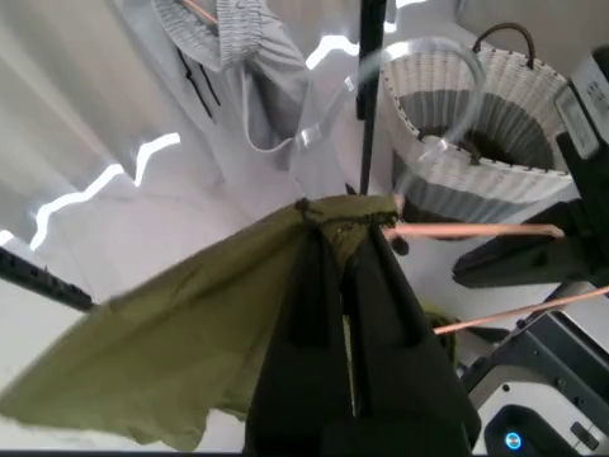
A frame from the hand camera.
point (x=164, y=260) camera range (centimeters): 135.3
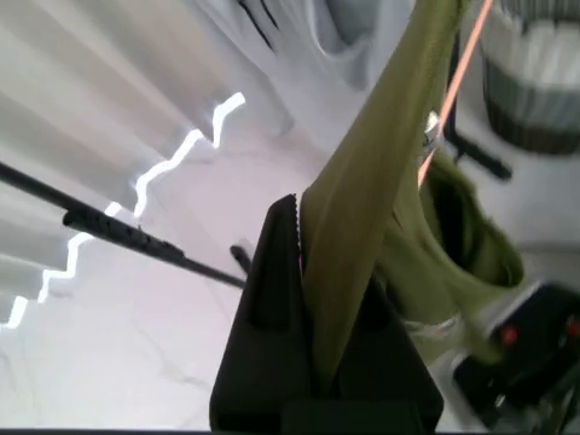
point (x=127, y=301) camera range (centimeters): 137.7
